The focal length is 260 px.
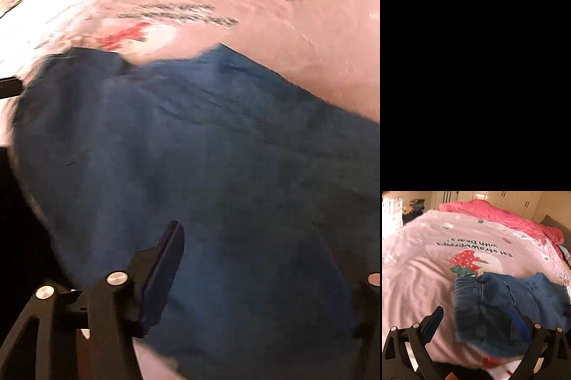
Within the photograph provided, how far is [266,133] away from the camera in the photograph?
172 millimetres

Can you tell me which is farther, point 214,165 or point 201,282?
point 214,165

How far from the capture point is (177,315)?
145mm

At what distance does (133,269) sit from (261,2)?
1.336 feet

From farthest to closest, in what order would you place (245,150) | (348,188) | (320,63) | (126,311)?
(320,63), (245,150), (348,188), (126,311)

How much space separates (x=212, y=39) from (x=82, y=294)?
30.8 centimetres

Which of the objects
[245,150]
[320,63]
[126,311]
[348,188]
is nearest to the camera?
[126,311]

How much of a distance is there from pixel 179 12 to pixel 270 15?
0.153 metres

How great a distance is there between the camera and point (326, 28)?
9.83 inches

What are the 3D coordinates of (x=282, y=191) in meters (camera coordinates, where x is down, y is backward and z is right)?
(0.002, -0.151, 0.056)

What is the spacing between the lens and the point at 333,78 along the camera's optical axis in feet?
0.675

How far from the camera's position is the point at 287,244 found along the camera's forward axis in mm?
137

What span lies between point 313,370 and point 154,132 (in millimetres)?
198

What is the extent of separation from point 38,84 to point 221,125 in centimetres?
24.1

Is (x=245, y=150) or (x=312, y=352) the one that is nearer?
(x=312, y=352)

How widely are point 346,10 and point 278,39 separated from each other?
14.9 cm

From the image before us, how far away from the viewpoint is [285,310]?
12.3 cm

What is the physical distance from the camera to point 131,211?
0.180 m

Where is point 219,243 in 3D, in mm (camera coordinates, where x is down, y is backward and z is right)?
(32, -151, 17)

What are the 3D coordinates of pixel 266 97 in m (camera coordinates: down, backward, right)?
(-0.073, -0.189, 0.058)

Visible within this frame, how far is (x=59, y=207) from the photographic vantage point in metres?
0.203

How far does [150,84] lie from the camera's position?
9.23 inches

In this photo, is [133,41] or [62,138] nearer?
[62,138]
